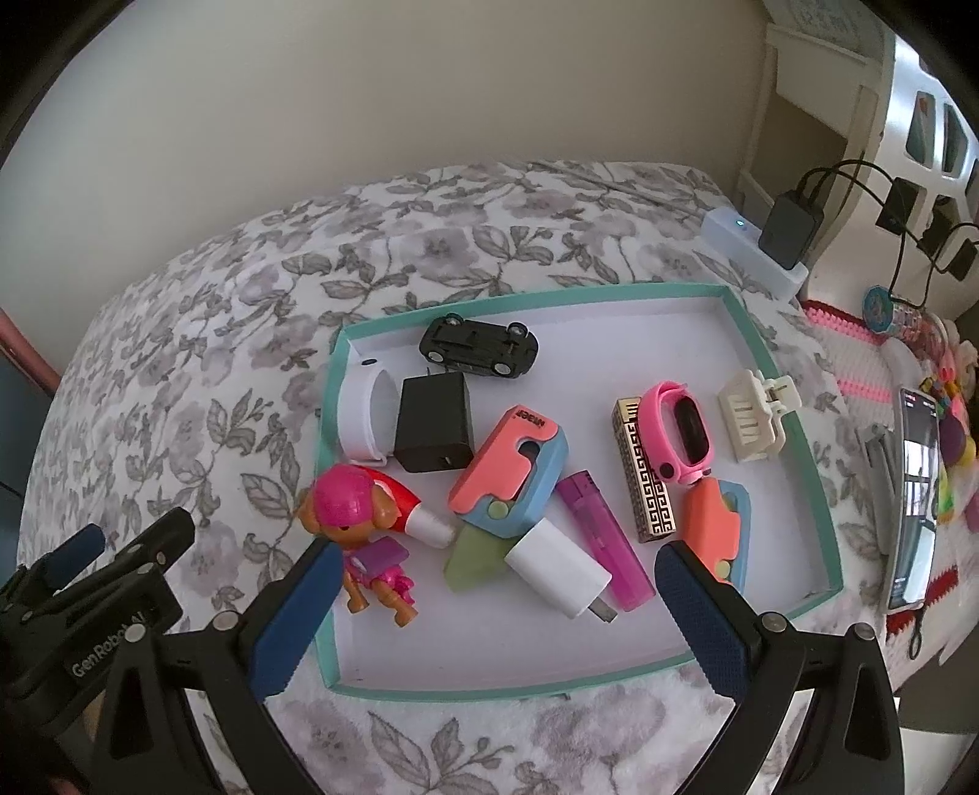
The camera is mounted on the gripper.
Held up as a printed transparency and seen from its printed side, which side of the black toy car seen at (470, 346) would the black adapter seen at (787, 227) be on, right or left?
right
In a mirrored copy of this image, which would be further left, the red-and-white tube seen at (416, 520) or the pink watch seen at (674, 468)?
the pink watch
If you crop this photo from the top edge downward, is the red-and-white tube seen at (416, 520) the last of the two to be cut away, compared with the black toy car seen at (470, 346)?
yes
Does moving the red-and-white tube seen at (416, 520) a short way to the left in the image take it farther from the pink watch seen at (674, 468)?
yes
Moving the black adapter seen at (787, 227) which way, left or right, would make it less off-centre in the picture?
left
